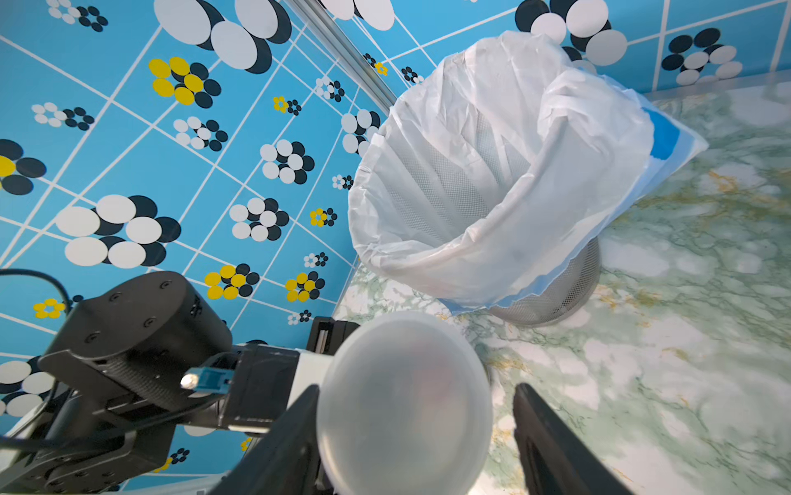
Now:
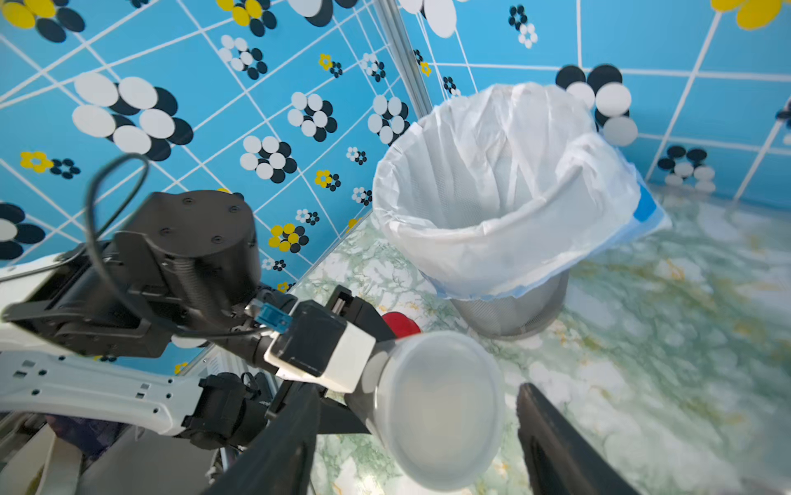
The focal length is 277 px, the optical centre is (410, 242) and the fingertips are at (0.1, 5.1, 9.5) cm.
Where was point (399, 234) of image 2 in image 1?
[383, 269]
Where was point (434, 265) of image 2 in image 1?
[435, 287]
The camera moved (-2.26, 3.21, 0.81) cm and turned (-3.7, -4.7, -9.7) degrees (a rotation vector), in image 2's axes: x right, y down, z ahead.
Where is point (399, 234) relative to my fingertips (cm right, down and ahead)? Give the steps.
Same point in image 1: (383, 269)
Lens distortion: small, but non-square pixels can throw off triangulation
Estimated depth ≈ 25.3 cm
Right of the camera = (x - centre x) × depth / focal length = (399 - 410) × 25.3 / 277 = -1.0 cm
Down from the camera = (y - centre y) × depth / focal length = (234 - 242) × 25.3 / 277 = -0.7 cm
From the fingertips = (right, down, depth) - fingertips = (-1.0, -0.7, 25.3) - (0.1, 5.1, 9.5) = (-1.1, -5.8, 15.8) cm
Is that point where the fingertips would close? no
